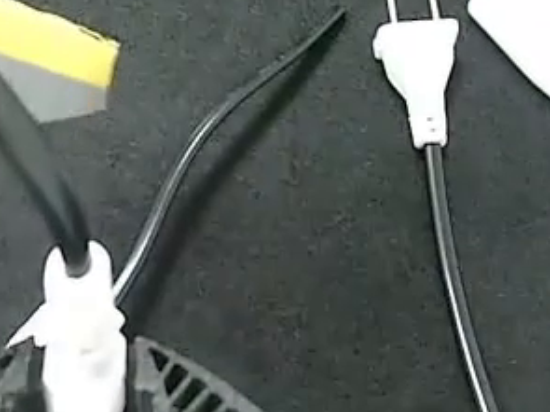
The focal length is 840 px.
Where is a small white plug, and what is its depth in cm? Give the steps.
Location: (416, 51)
Edges: (382, 63), (450, 70)
Size in the image = √((450 - 382)² + (70 - 63)²) = 68 px
True size ≈ 2.1 cm
Depth = focal length · true size / size in the image = 840 · 2.1 / 68 = 25.9 cm
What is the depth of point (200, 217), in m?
0.250
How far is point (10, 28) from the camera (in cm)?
14.1
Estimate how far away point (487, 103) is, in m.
0.259
